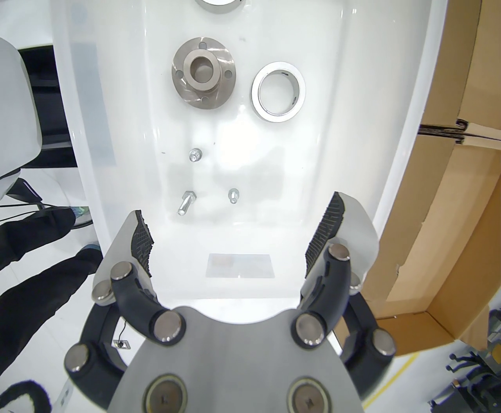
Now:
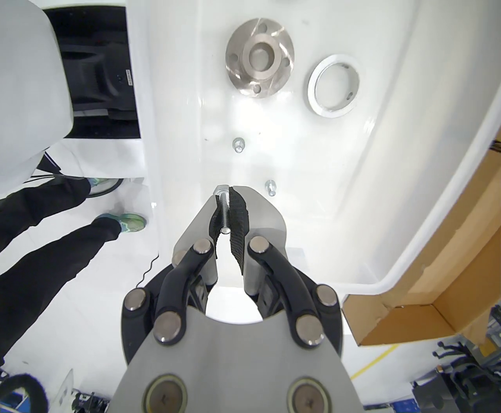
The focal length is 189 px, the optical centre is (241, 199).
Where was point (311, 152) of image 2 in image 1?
[268, 157]
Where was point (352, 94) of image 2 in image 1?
[296, 98]
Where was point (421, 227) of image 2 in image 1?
[373, 216]
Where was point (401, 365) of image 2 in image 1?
[417, 384]
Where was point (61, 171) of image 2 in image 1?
[42, 201]
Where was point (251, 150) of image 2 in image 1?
[209, 160]
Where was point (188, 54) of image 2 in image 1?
[139, 74]
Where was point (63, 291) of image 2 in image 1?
[49, 332]
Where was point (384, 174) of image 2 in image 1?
[344, 174]
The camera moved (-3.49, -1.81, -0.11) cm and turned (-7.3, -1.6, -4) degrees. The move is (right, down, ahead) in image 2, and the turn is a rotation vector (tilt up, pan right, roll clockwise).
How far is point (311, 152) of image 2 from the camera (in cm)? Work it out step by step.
Same point in image 1: (268, 157)
Lens distortion: small
Corrected for the turn = (268, 157) rotated by (7.3, 1.6, 4) degrees = (278, 133)
Parallax in x = 278 - 311 = -33 px
Pixels from centre = 278 - 241 = 37 px
Depth = (focal length * move right - pixels from centre * move ahead) / parallax = (189 * (-3.49) - 37 * (-0.11)) / (-33) = (-659.61 - (-4.07)) / (-33) = -655.54 / (-33) = 19.9 cm
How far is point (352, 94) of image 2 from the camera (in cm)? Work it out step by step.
Same point in image 1: (296, 98)
Lens distortion: too large to triangulate
Estimated depth ~ 15.7 cm
